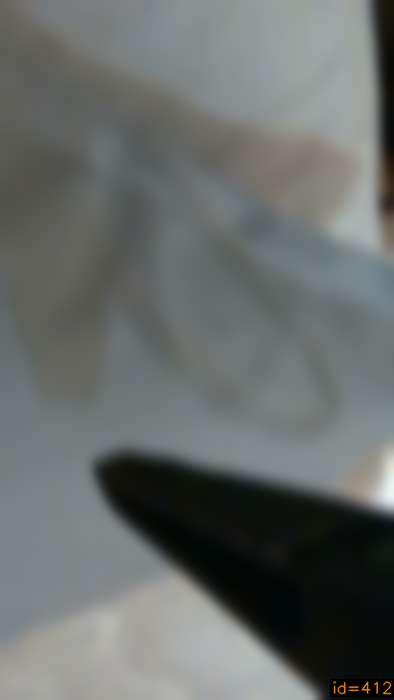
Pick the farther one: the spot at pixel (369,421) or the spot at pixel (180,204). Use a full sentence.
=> From the camera's viewpoint, the farther of the spot at pixel (369,421) and the spot at pixel (180,204) is the spot at pixel (369,421).
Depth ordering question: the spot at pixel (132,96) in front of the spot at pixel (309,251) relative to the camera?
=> Yes
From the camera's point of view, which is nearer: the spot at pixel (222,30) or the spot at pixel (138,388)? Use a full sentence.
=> Comparing the spot at pixel (222,30) with the spot at pixel (138,388), the nearer to the camera is the spot at pixel (222,30).
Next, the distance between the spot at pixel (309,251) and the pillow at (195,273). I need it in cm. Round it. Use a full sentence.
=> The 3D distance between the spot at pixel (309,251) and the pillow at (195,273) comes to 6 centimetres.
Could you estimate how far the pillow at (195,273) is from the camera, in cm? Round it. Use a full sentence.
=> The pillow at (195,273) lies at roughly 33 centimetres from the camera.
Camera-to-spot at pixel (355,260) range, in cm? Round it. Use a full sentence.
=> The range from the camera to the spot at pixel (355,260) is 35 centimetres.
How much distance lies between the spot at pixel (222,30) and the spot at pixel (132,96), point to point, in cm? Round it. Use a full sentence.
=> The vector from the spot at pixel (222,30) to the spot at pixel (132,96) has a length of 4 centimetres.
